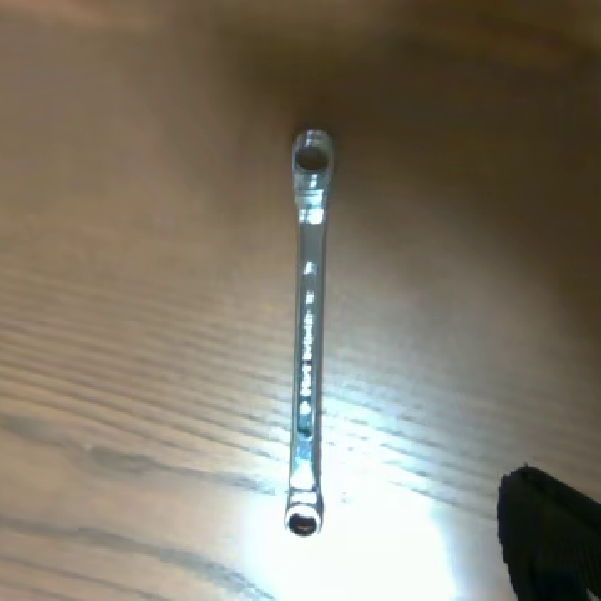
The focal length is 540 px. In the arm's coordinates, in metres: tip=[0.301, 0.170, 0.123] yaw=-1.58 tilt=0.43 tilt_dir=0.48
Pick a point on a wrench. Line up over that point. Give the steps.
Wrench: pixel (314, 149)
Spot straight below the gripper: (307, 358)
Offset right in the picture ≈ 0.001 m
Offset up in the picture ≈ 0.085 m
Picture right, in the arm's axes = (cos(yaw), sin(yaw)) = (cos(-1.58), sin(-1.58)) = (-0.009, -1.000)
Picture up, in the arm's axes = (-sin(yaw), cos(yaw)) = (1.000, -0.009)
Move = offset right × picture right + offset up × picture up = 0.001 × (-0.009, -1.000) + 0.085 × (1.000, -0.009) = (0.085, -0.002) m
New position = tip + move = (0.301, 0.170) + (0.085, -0.002) = (0.386, 0.168) m
Distance to move = √(0.085² + (-0.002)²) = 0.085 m
Lined up to begin with (within 0.02 m)? 0.085 ≥ 0.02, so no
